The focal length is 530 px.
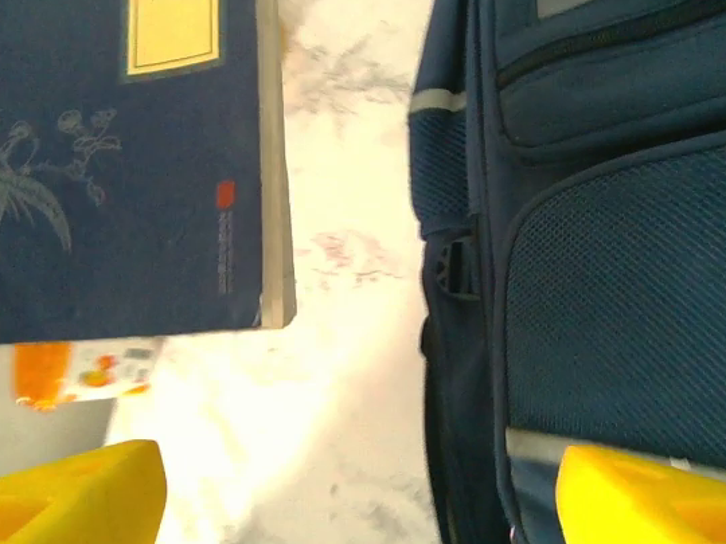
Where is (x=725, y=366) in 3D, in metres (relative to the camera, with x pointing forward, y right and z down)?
(0.156, 0.107, 0.028)

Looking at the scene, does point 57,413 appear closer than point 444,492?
No

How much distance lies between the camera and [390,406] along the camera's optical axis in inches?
12.69

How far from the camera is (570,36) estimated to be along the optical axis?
0.694 ft

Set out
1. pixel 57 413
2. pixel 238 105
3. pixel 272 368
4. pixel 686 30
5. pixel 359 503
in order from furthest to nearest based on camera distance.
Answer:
pixel 57 413 > pixel 272 368 > pixel 359 503 > pixel 686 30 > pixel 238 105

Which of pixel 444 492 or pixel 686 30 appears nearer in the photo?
pixel 686 30

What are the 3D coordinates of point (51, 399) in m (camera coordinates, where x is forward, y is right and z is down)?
(0.479, -0.285, 0.117)

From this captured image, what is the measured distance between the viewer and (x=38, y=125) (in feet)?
0.513

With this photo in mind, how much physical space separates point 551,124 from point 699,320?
9.3 centimetres

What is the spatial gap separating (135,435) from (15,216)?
462 millimetres

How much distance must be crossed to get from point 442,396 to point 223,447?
0.255 metres

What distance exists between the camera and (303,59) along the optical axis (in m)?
0.460

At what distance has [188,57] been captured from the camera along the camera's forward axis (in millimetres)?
148

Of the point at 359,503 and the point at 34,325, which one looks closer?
the point at 34,325

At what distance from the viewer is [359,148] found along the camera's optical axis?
386mm

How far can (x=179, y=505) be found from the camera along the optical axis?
0.468 m

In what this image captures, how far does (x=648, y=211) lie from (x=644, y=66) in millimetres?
59

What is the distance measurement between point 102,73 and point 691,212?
18.5cm

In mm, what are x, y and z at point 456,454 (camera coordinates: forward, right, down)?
(240, 42, 83)

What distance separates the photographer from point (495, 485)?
0.753ft

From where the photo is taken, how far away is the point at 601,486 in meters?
0.079

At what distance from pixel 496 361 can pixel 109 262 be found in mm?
144

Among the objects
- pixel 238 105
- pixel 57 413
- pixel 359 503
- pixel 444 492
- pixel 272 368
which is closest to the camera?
pixel 238 105
